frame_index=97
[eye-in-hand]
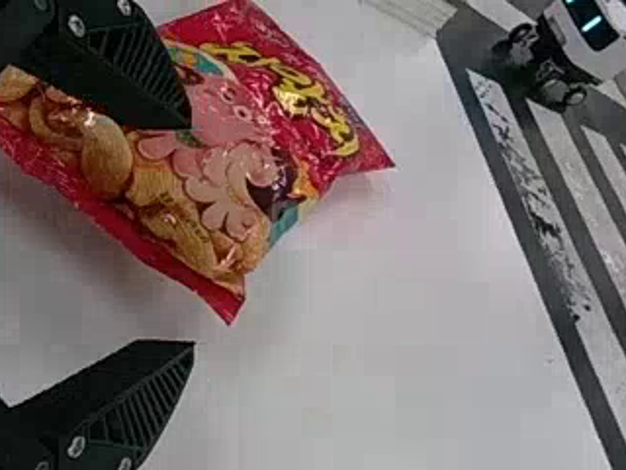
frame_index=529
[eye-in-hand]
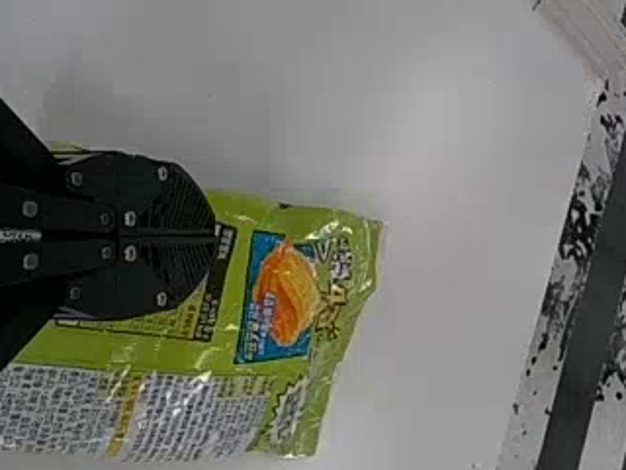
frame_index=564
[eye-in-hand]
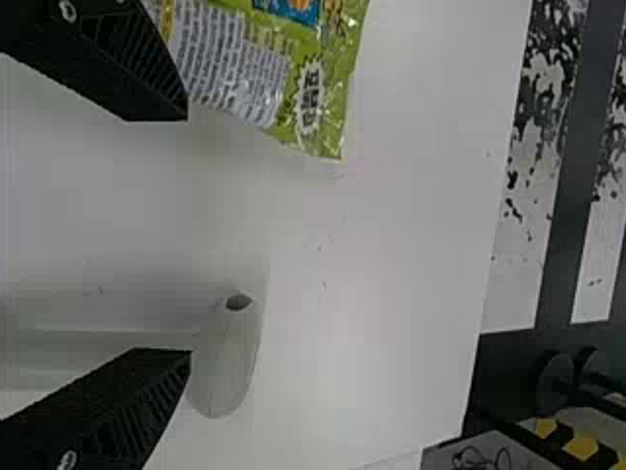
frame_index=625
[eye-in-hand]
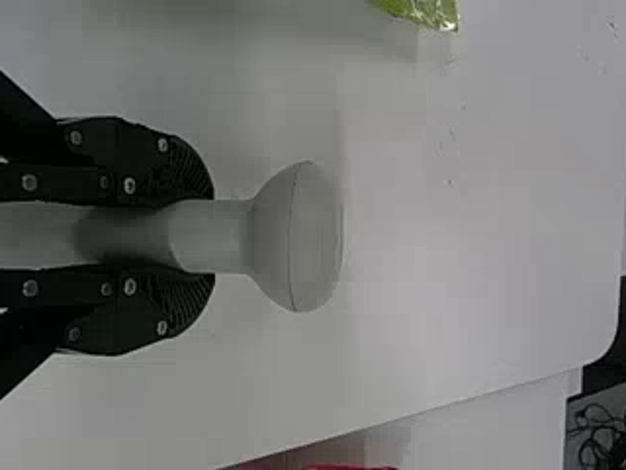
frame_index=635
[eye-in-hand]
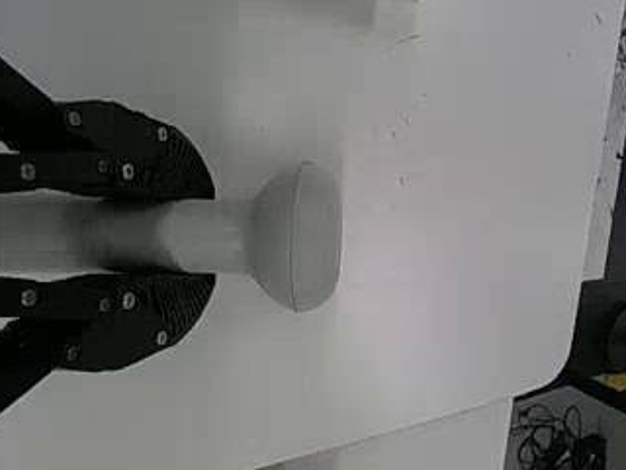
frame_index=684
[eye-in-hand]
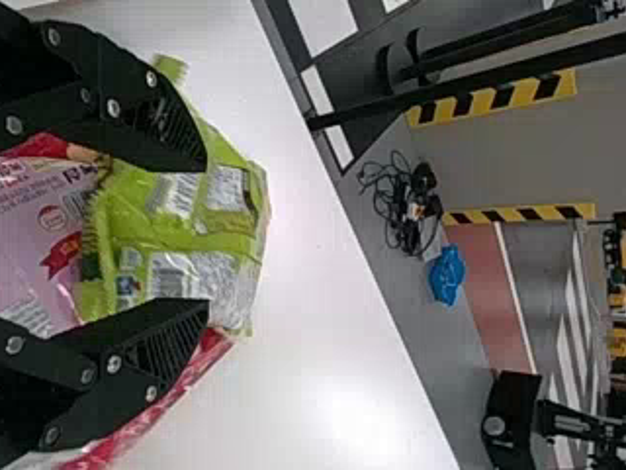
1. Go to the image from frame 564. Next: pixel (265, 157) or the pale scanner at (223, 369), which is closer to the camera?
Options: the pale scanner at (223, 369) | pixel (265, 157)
the pale scanner at (223, 369)
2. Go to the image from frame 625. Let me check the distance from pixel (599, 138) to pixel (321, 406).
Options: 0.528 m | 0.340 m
0.340 m
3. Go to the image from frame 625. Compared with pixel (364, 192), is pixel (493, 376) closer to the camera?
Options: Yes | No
No
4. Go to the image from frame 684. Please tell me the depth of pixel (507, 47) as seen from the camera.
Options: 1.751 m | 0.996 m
1.751 m
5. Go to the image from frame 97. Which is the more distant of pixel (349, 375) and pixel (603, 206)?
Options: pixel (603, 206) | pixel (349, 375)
pixel (603, 206)
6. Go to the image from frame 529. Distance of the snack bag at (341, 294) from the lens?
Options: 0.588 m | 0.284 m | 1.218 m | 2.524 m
0.284 m
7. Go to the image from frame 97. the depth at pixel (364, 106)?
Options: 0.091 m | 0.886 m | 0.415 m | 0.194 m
0.415 m
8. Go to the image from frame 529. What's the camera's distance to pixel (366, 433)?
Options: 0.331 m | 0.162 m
0.331 m
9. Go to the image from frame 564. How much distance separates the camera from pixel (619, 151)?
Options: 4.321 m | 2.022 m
2.022 m
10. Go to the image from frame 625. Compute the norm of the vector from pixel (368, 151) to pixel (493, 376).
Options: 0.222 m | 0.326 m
0.222 m
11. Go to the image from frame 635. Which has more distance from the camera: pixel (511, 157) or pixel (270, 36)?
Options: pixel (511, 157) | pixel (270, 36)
pixel (511, 157)
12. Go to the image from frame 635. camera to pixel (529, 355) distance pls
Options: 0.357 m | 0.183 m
0.357 m
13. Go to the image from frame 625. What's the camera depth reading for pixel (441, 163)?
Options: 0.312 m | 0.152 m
0.312 m
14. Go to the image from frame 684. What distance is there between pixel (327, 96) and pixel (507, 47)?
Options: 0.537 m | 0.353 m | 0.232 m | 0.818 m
0.818 m
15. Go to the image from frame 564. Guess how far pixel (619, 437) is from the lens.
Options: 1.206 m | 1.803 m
1.803 m
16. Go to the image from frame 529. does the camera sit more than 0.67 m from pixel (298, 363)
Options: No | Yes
No
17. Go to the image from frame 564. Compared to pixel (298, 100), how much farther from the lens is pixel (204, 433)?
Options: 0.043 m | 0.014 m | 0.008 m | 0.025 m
0.043 m
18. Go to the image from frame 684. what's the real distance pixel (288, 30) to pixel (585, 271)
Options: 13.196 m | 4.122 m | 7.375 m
7.375 m
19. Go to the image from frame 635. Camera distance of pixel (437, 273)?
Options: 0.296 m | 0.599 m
0.296 m
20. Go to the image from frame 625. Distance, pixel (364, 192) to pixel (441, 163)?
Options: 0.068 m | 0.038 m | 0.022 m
0.068 m
